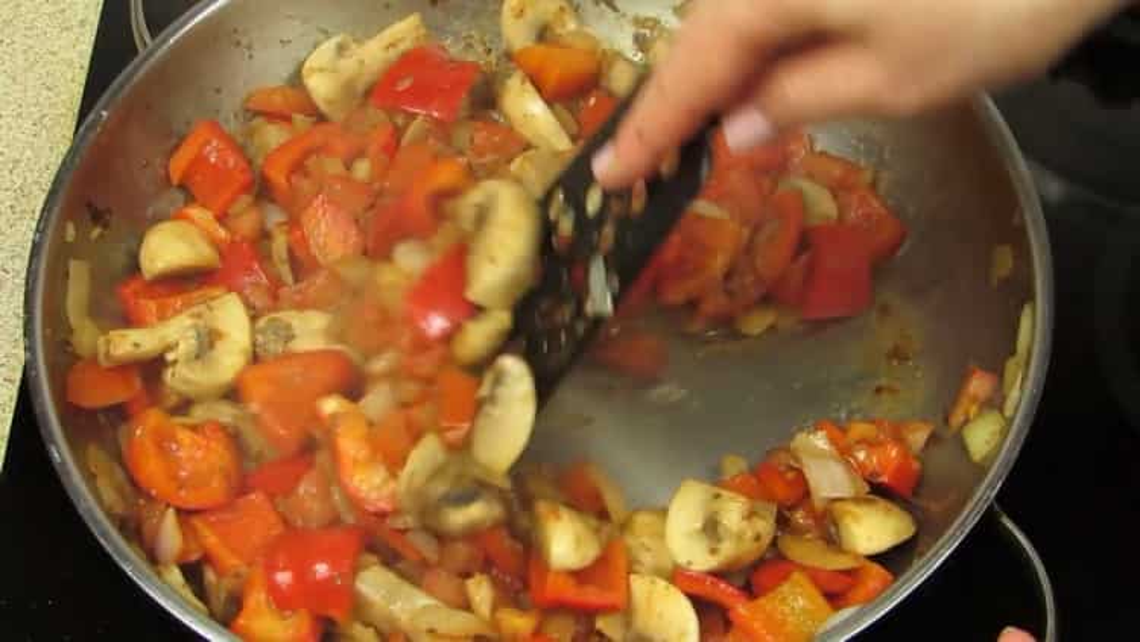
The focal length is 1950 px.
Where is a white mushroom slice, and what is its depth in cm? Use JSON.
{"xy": [190, 347], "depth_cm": 55.8}
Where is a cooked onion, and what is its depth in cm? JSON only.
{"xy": [826, 467], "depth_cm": 56.2}
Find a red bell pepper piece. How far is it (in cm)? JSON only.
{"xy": [292, 394], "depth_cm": 55.6}
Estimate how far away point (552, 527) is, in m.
0.53
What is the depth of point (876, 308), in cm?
60.4
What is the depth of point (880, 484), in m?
0.57
